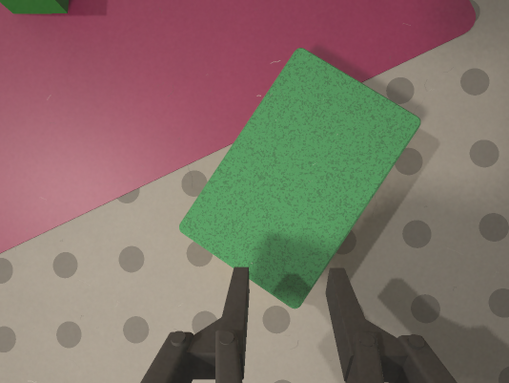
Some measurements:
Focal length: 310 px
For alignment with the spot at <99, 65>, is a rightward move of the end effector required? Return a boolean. false
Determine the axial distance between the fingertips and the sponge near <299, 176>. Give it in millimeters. 47 millimeters
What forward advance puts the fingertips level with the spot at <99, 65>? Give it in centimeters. 11.7 centimeters
